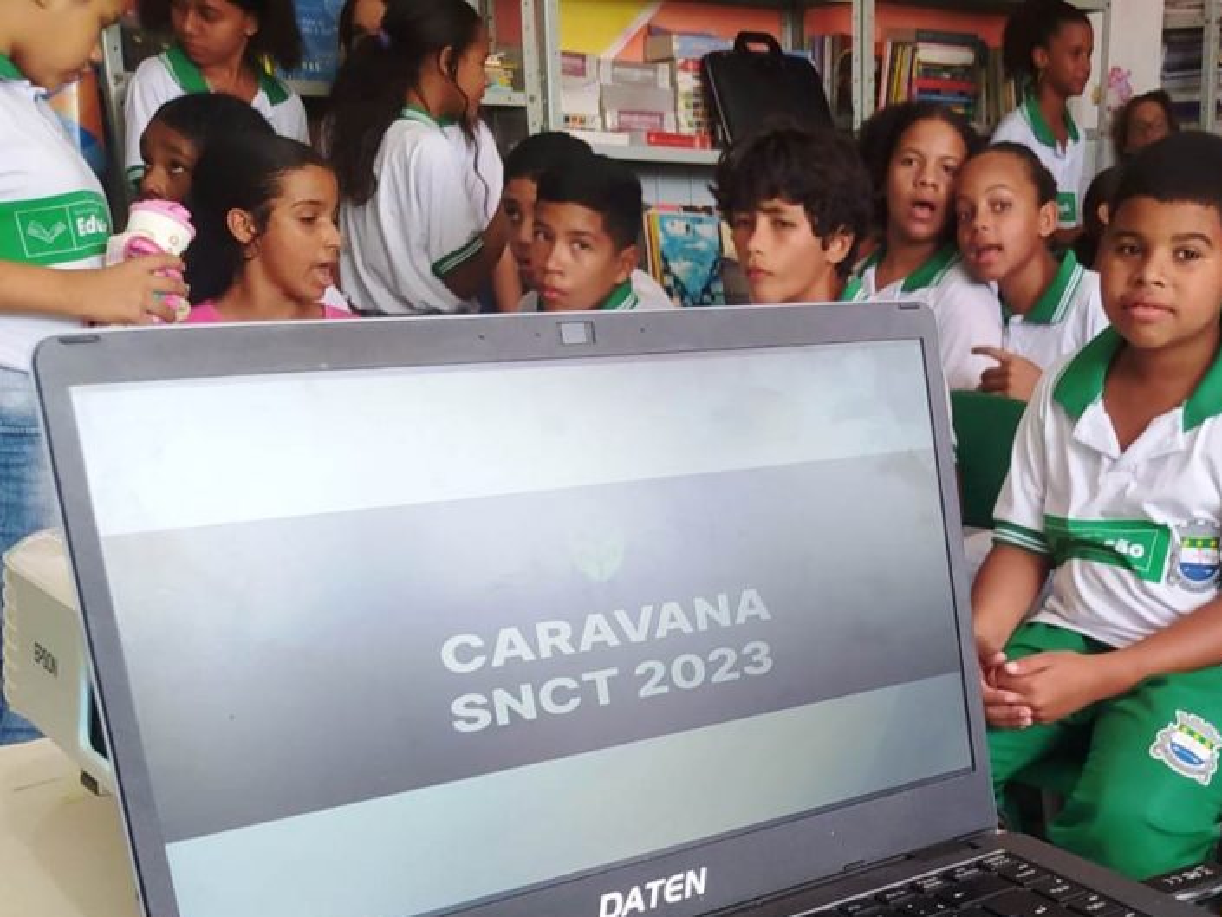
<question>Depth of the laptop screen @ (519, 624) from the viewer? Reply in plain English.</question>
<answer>Looks like 80.6 cm.</answer>
